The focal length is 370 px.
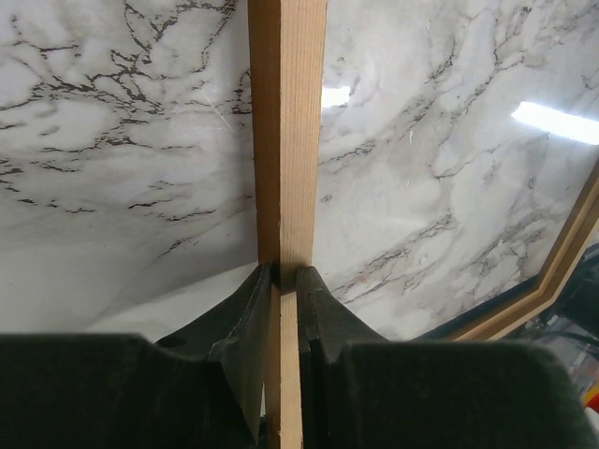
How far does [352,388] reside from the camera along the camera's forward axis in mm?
31

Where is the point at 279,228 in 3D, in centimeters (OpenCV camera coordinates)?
(-0.8, 0.0, 13.2)

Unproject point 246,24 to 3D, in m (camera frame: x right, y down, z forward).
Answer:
(-0.017, -0.061, 0.109)

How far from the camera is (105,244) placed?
0.12 metres

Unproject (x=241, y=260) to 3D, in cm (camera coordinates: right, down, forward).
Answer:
(-2.5, 1.3, 15.6)

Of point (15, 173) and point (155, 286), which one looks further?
point (155, 286)

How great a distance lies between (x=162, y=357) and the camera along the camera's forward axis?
39mm

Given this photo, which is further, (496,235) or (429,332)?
(429,332)

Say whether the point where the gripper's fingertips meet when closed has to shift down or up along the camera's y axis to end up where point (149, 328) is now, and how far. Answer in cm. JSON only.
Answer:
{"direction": "down", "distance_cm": 2.2}

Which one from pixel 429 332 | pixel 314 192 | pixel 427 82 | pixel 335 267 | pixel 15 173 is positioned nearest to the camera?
pixel 15 173

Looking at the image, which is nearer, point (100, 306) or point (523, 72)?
point (100, 306)

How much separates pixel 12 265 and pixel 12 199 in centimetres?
2.2

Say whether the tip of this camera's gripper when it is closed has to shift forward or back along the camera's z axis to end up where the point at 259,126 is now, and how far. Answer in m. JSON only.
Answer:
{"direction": "back", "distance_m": 0.026}

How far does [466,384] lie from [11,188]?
0.12 meters

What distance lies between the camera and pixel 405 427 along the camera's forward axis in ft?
0.10

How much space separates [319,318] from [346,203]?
3.58 inches

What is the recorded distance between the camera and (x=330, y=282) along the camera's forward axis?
19.7cm

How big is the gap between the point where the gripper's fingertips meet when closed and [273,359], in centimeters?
5.9

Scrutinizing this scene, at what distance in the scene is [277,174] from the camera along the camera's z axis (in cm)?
12.2

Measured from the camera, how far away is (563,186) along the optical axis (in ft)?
0.98

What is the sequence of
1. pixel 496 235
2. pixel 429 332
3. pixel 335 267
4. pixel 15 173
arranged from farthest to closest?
pixel 429 332
pixel 496 235
pixel 335 267
pixel 15 173

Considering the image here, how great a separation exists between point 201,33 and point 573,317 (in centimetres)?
52.6

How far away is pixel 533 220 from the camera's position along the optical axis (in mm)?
299

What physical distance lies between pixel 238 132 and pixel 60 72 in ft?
0.17

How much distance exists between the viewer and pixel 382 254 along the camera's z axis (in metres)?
0.21

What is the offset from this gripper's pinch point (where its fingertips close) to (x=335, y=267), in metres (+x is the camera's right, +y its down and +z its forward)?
(0.024, 0.001, 0.042)

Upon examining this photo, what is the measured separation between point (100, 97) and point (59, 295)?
0.07 meters
